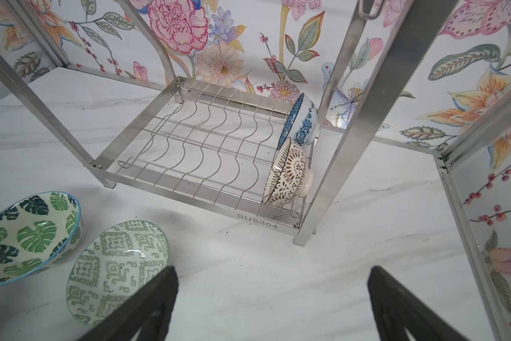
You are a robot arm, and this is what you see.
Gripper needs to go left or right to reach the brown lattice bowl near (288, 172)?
Right
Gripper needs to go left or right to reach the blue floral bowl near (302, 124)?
Right
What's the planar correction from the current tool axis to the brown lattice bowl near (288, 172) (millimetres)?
Right: 27 mm; down: 46 mm
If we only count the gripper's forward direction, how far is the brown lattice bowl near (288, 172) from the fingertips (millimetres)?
181 mm
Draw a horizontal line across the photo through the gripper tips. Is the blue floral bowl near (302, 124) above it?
Yes
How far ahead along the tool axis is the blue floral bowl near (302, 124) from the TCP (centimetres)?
28.2 cm
